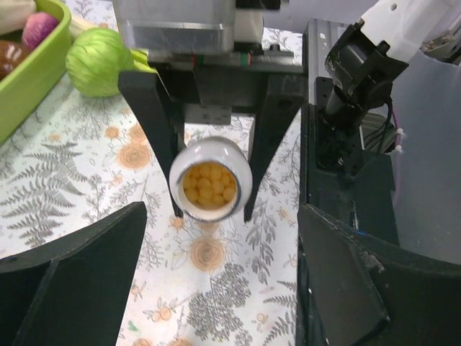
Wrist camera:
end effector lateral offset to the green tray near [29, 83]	10 inches to the left
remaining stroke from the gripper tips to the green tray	10 inches
